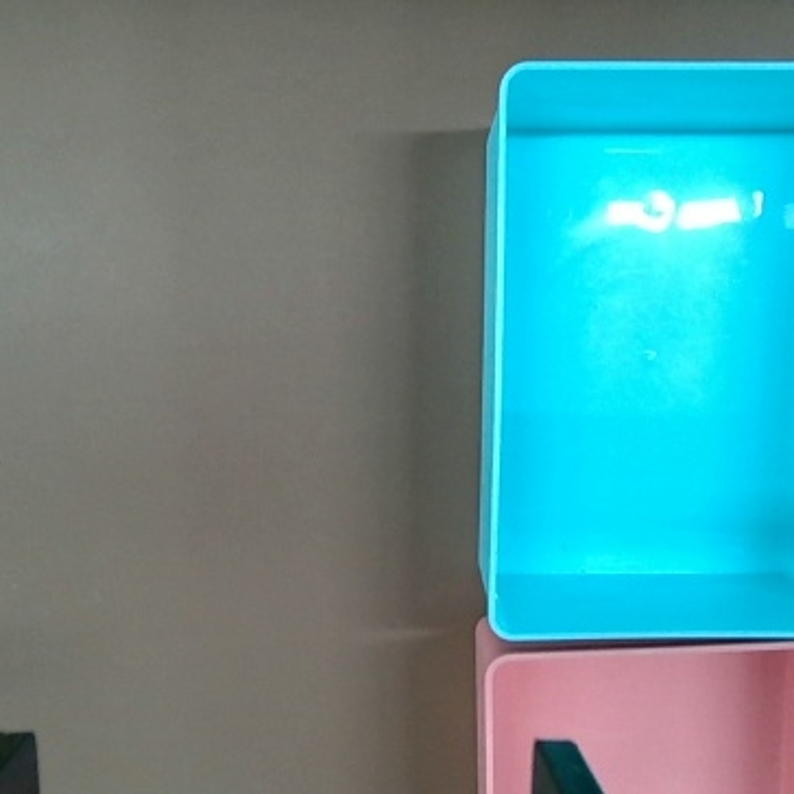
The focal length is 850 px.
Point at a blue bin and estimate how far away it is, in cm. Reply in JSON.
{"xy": [714, 227], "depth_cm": 55.5}
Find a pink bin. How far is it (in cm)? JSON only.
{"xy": [731, 751], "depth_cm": 59.9}
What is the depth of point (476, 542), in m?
0.58
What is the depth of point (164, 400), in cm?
56.7
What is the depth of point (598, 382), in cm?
56.8
